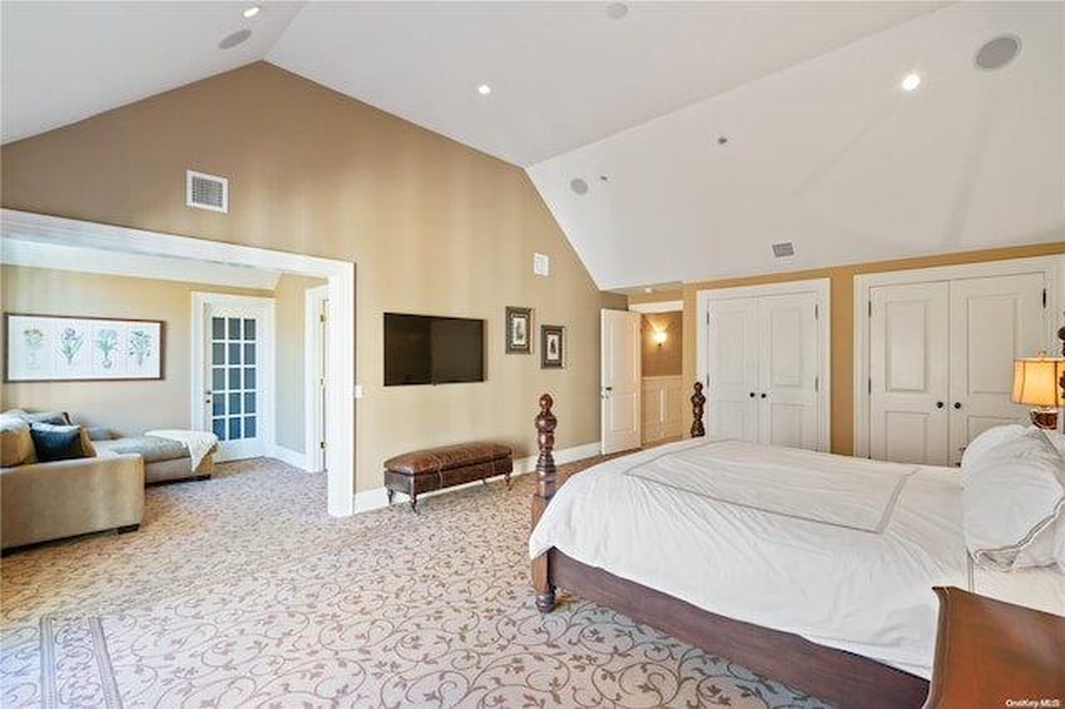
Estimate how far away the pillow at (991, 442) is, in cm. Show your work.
Endpoints: (960, 468), (1026, 425)
True size ≈ 38.1 cm
Size in pixels = √((1026 - 960)² + (468 - 425)²) = 79 px
Focal length ≈ 480 px
Distance from the camera = focal length · true size / size in pixels = 480 · 38.1 / 79 = 231.5 cm
